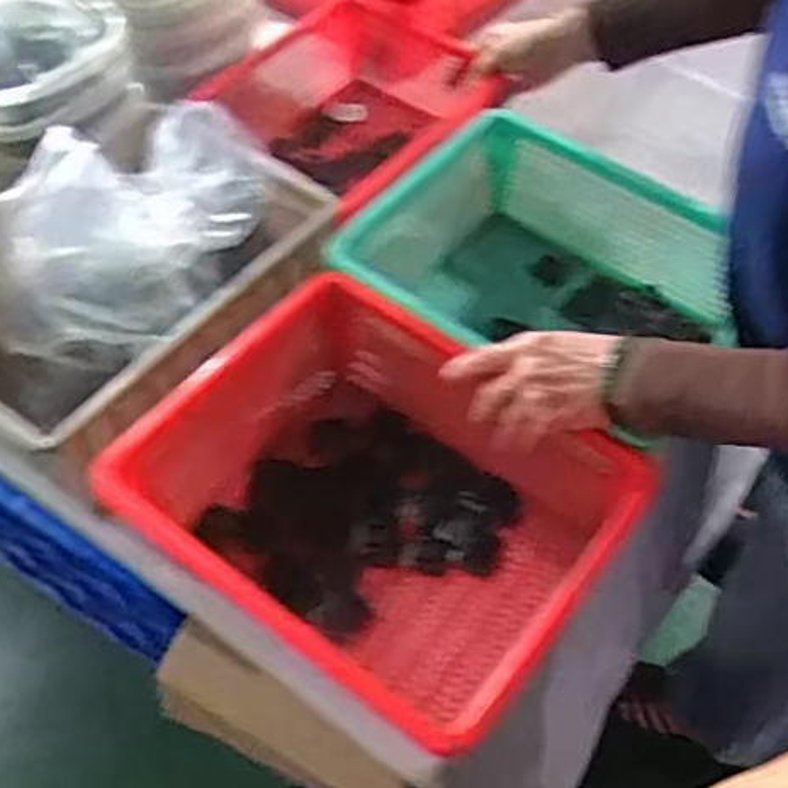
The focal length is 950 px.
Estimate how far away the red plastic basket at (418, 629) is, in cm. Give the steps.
Endpoints: (202, 365), (564, 623)
Real size ≈ 31.3 cm
Apparent size = √((564 - 202)² + (623 - 365)²) = 445 px
Distance from the camera = focal length × real size / apparent size = 950 × 31.3 / 445 = 66.8 cm
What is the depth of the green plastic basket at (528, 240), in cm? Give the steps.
Endpoints: (393, 183), (731, 342)
Real size ≈ 31.8 cm
Apparent size = √((731 - 393)² + (342 - 183)²) = 374 px
Distance from the camera = focal length × real size / apparent size = 950 × 31.8 / 374 = 80.8 cm
